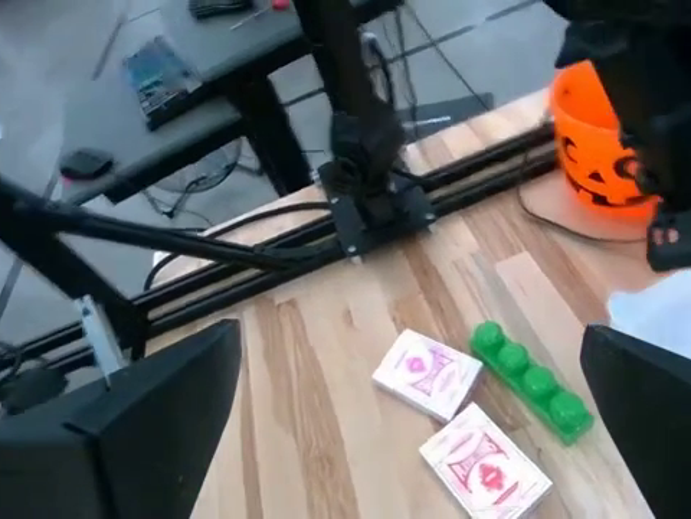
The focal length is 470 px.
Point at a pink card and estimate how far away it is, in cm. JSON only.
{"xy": [425, 372], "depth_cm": 46.0}
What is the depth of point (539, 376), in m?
0.405
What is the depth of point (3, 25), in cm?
476.9
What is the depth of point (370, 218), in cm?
59.7
